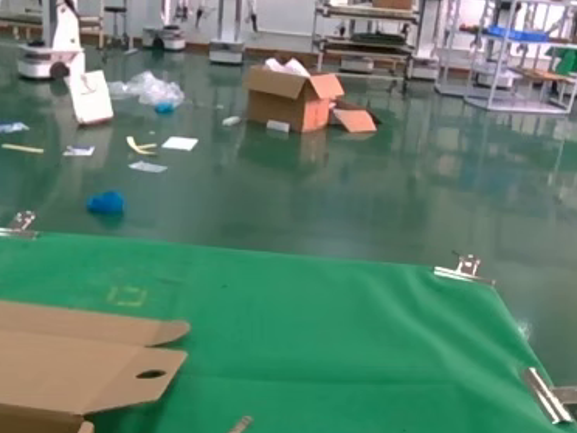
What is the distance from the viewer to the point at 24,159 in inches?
125.71

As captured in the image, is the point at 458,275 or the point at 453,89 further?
the point at 453,89

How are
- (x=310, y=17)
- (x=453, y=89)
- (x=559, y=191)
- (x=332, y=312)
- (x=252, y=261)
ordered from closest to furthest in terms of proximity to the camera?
(x=332, y=312), (x=252, y=261), (x=559, y=191), (x=453, y=89), (x=310, y=17)

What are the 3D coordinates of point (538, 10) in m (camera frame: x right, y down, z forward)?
(2.489, -2.054, 6.023)

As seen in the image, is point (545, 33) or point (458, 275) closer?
point (458, 275)

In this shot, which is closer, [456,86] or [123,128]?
[123,128]

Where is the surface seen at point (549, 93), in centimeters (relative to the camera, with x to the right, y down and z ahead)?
(272.7, -128.3, 636.7)

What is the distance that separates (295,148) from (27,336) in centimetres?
350.5

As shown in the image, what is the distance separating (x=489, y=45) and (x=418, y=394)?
6343mm

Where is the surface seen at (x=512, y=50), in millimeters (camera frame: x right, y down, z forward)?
(2316, -1720, 6285)

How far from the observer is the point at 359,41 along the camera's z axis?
647.1 cm

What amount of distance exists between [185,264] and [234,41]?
6385 millimetres

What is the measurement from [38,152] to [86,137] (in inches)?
16.32

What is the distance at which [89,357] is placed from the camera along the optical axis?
532 millimetres

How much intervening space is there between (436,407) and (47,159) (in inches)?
121.79

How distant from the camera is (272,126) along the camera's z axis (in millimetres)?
4363

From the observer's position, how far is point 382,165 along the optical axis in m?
3.896

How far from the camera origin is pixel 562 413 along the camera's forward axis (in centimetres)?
55.2

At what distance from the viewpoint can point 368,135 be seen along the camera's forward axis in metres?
4.517

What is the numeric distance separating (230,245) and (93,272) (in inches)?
72.21

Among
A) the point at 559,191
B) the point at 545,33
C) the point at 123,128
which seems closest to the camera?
the point at 559,191

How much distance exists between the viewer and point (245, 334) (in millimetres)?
622

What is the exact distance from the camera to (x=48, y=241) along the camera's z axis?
776 millimetres
